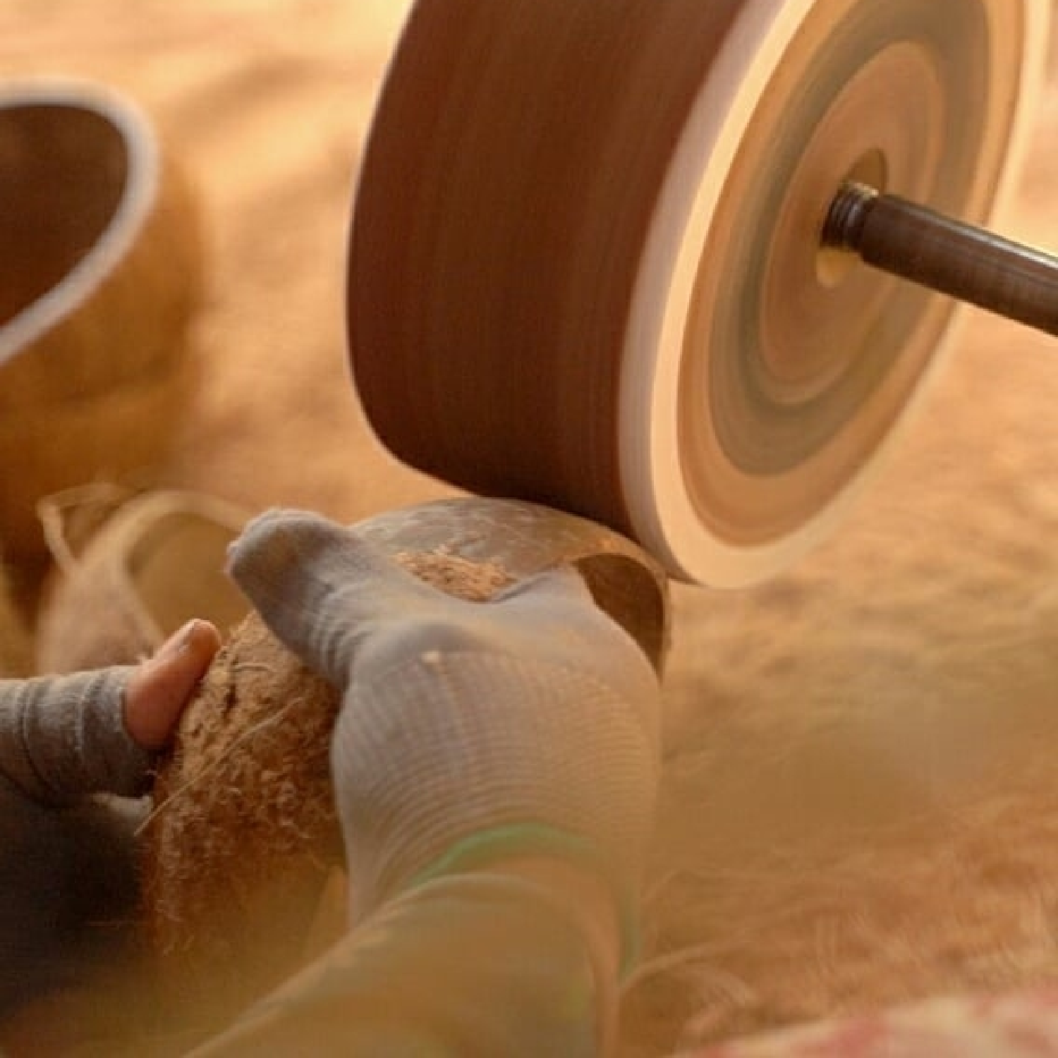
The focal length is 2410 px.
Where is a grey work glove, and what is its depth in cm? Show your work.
Pixel: (461, 711)
Edge pixels: (233, 549), (645, 841)
Apparent size = √((645 - 233)² + (841 - 549)²) = 505 px
Actual size ≈ 10.5 cm
Distance from the camera = focal length × actual size / apparent size = 2410 × 10.5 / 505 = 50.1 cm
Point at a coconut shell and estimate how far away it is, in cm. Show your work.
Pixel: (279, 753)
Edge pixels: (152, 948), (546, 512)
Apparent size = √((546 - 152)² + (948 - 512)²) = 588 px
Actual size ≈ 13.0 cm
Distance from the camera = focal length × actual size / apparent size = 2410 × 13.0 / 588 = 53.3 cm
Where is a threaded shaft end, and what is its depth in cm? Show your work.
Pixel: (848, 216)
Edge pixels: (834, 247), (863, 184)
Apparent size = √((863 - 834)² + (247 - 184)²) = 69 px
Actual size ≈ 1.9 cm
Distance from the camera = focal length × actual size / apparent size = 2410 × 1.9 / 69 = 66.4 cm
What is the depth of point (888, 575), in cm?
74.6
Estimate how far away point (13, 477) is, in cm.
71.2
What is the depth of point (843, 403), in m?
0.692
